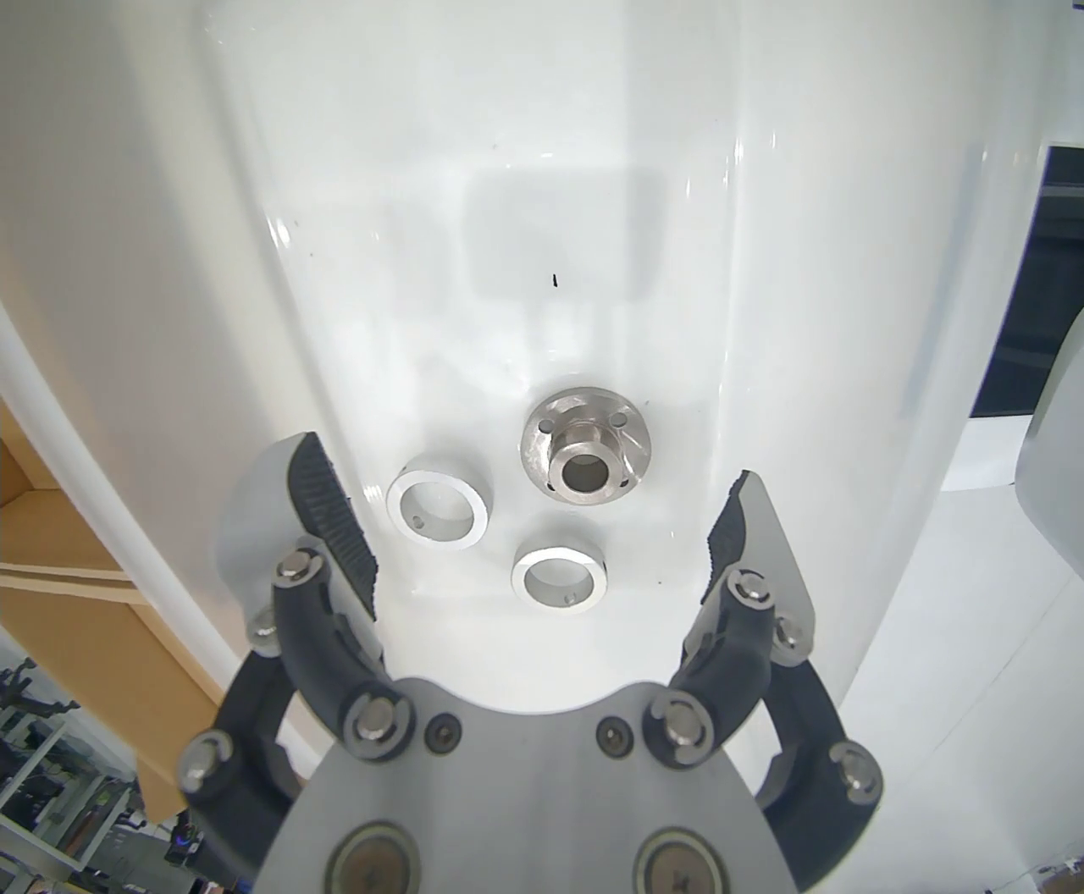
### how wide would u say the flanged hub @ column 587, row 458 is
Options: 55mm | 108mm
55mm

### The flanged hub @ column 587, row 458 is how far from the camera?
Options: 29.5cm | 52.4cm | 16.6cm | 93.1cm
16.6cm

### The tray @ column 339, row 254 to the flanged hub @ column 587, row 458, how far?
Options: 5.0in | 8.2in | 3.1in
5.0in

